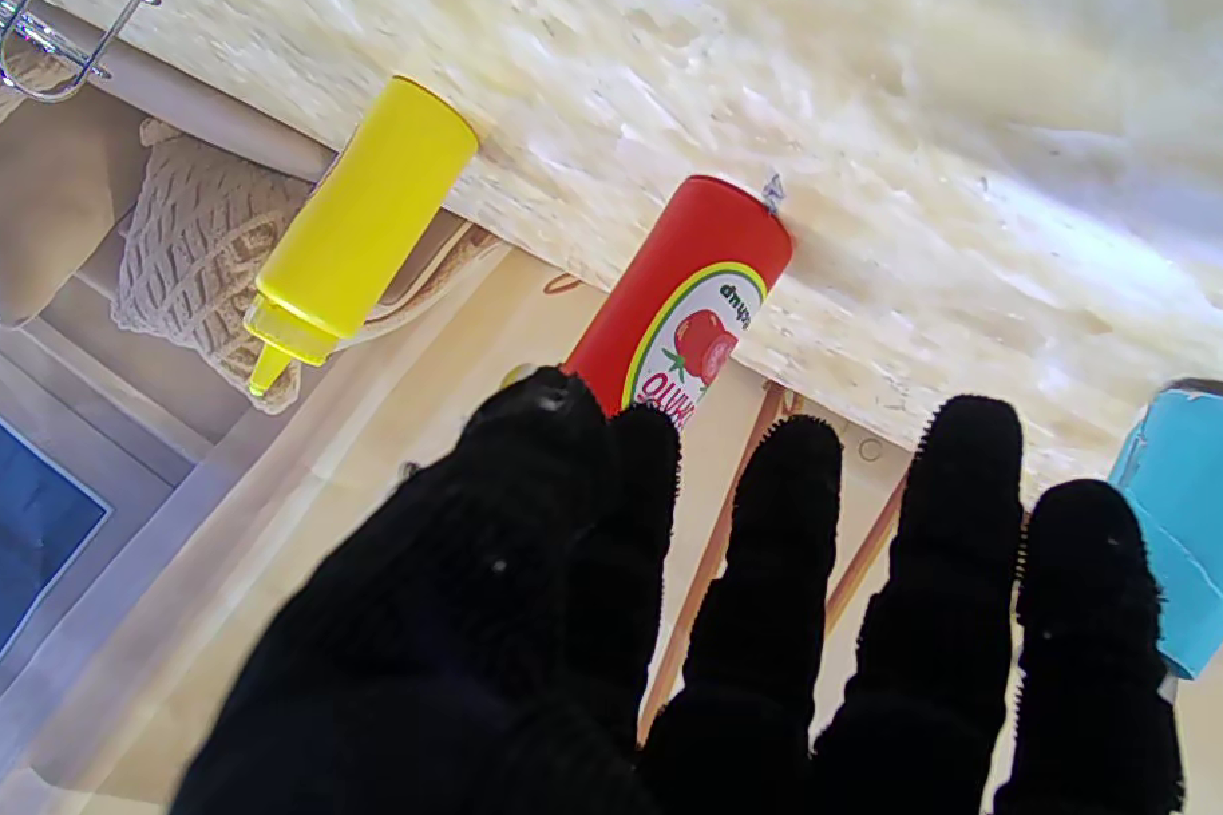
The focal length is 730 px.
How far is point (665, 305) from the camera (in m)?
0.23
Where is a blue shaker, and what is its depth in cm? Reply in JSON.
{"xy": [1219, 515], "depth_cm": 18.0}
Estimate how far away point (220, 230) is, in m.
0.58
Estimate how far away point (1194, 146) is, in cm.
12.3
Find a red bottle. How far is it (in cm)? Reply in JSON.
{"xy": [691, 308], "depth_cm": 23.5}
